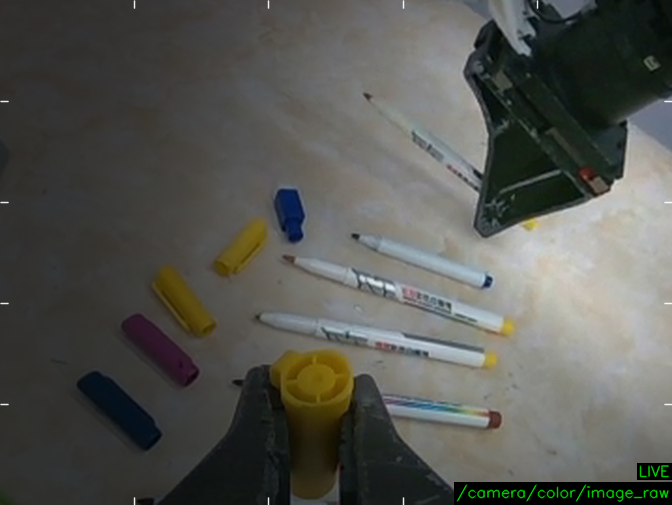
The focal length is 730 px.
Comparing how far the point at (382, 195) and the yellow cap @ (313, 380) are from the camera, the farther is the point at (382, 195).
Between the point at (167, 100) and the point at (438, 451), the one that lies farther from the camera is the point at (167, 100).
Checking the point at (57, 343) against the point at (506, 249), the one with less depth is the point at (57, 343).
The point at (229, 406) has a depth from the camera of 33.3 cm.
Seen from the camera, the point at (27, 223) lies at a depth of 37.2 cm.
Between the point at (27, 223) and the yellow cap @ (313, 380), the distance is 29.5 cm.
